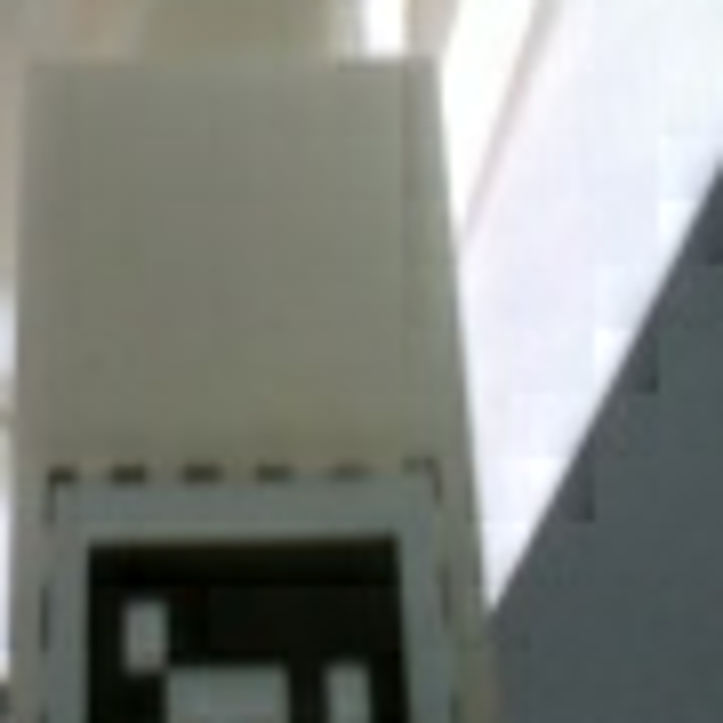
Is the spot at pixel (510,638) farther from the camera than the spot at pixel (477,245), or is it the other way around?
The spot at pixel (510,638).
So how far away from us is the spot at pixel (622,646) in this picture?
Approximately 22.0cm.
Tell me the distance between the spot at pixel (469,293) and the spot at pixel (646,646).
Approximately 10.6cm.
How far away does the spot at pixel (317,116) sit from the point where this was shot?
Approximately 8.4cm.
